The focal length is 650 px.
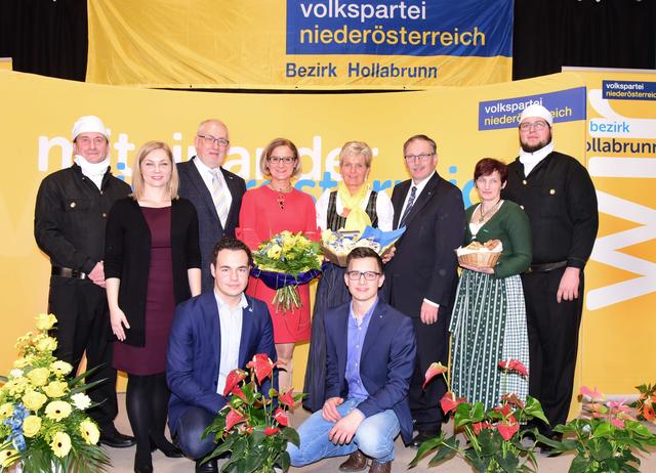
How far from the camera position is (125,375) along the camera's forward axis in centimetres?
493

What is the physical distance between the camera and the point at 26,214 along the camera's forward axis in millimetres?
4727

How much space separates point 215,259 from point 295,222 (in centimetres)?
88

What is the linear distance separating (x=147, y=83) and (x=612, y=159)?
147 inches

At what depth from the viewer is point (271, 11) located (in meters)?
5.50

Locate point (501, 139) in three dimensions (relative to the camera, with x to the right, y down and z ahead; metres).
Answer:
(1.29, -0.72, 4.84)

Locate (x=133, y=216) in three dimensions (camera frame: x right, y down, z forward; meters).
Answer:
(-0.96, -0.10, 3.24)

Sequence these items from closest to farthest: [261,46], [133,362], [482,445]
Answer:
[482,445]
[133,362]
[261,46]

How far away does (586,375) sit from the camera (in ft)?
16.0

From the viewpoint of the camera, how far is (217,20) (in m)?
5.52

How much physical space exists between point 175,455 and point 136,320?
2.67ft

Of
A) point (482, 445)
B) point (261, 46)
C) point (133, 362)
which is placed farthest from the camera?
point (261, 46)

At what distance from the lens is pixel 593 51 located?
619 cm

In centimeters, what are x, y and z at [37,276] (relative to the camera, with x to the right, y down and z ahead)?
(-212, 30, 477)

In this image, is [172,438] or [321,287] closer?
[172,438]

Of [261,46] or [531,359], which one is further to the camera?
[261,46]

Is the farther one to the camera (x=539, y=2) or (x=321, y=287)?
(x=539, y=2)

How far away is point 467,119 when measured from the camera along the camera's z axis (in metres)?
4.97

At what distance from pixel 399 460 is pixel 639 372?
231 centimetres

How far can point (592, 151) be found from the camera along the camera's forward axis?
4758mm

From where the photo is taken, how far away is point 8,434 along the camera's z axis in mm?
2078

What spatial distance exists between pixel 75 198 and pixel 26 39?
10.8 ft

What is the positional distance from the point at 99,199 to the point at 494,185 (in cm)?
223
